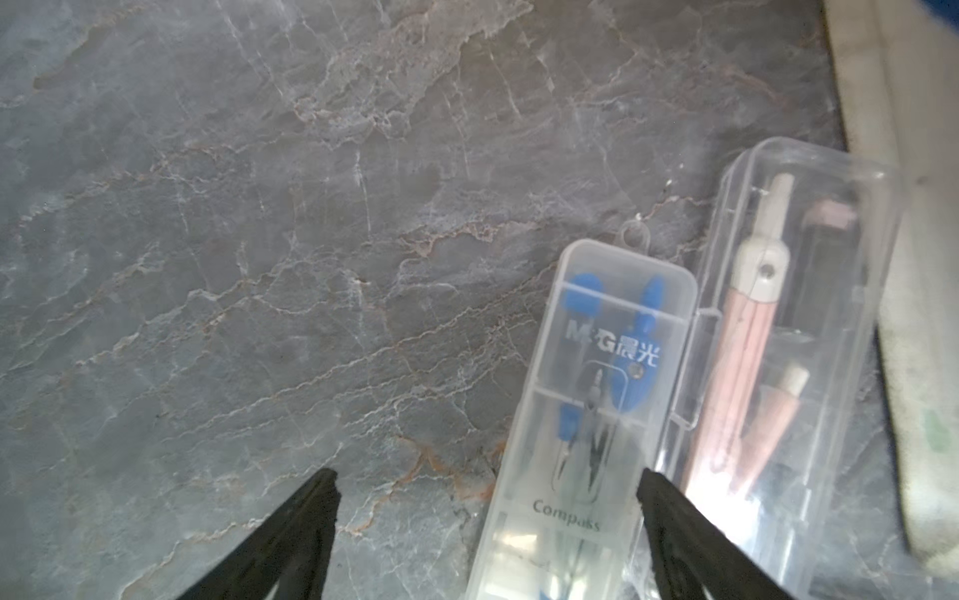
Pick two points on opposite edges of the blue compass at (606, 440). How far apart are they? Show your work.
Physical span: about 4.9 cm
Endpoints: (515, 415), (656, 455)
Span in pixels = sqrt((656 - 515)^2 + (455 - 415)^2) = 147 px
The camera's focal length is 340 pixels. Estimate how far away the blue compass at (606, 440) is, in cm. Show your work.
Depth = focal length * physical span / span in pixels = 340 * 4.9 / 147 = 11.3 cm
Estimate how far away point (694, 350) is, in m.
0.11
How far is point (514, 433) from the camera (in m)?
0.12
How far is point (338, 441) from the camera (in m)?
0.12
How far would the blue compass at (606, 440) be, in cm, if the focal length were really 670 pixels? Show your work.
Depth = focal length * physical span / span in pixels = 670 * 4.9 / 147 = 22.3 cm
